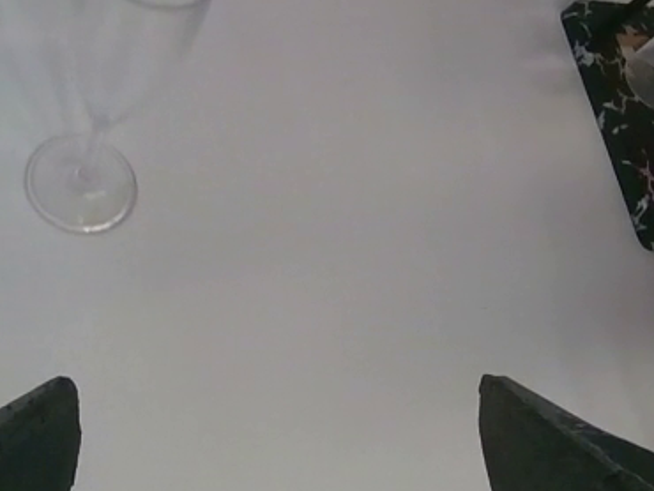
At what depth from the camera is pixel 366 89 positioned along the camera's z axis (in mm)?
578

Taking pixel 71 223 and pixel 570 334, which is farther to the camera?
pixel 570 334

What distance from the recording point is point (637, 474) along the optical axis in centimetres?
9.0

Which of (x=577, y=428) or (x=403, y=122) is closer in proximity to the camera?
(x=577, y=428)

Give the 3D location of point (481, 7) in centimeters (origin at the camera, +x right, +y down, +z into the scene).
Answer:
(14.5, -22.3, 67.9)

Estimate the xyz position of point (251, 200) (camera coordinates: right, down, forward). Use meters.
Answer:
(-0.054, -0.031, 0.493)

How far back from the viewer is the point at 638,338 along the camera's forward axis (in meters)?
0.617

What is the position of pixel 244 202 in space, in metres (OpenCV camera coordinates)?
(-0.059, -0.030, 0.490)

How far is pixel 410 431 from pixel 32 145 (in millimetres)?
319

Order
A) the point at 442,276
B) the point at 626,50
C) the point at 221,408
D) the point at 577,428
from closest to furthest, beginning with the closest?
the point at 577,428, the point at 221,408, the point at 442,276, the point at 626,50

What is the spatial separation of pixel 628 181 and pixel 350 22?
0.302 m

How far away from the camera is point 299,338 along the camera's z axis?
1.542ft

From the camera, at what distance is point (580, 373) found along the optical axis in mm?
572

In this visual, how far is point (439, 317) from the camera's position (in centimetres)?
52.9

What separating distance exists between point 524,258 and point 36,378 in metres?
0.396

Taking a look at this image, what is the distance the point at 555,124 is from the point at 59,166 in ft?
1.482

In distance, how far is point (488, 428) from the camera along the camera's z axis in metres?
0.142

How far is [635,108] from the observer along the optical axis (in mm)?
700

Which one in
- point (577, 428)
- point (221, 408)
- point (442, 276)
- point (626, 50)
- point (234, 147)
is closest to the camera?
point (577, 428)

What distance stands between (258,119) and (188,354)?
18.9 cm

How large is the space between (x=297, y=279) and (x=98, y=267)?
137mm

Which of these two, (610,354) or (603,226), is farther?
(603,226)

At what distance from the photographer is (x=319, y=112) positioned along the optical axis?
54.8 cm
